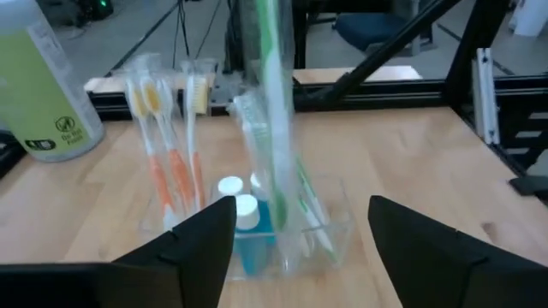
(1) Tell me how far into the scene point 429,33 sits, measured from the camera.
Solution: 62.5 inches.
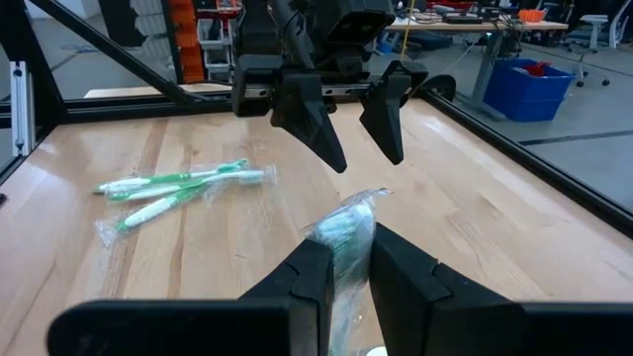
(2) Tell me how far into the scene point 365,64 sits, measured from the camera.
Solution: 11.3 inches.
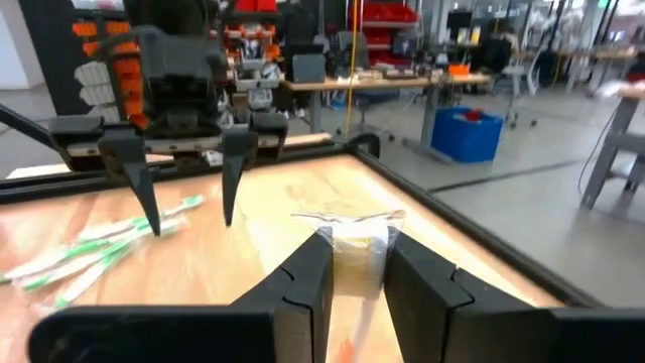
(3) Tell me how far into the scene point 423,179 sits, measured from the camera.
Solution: 104.4 inches.
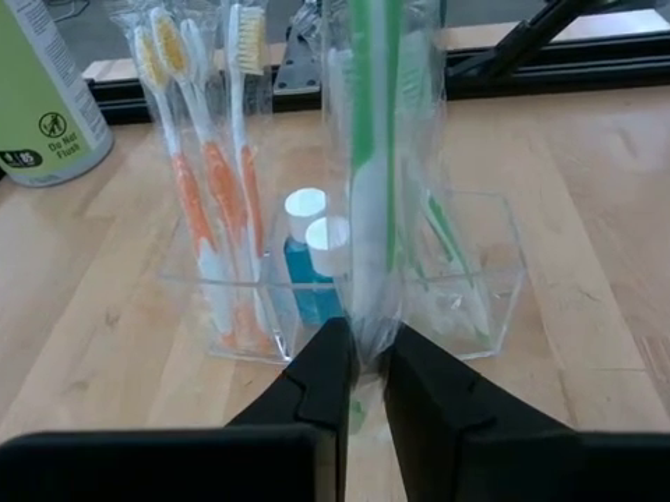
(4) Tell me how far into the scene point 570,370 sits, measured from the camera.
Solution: 10.0 inches.
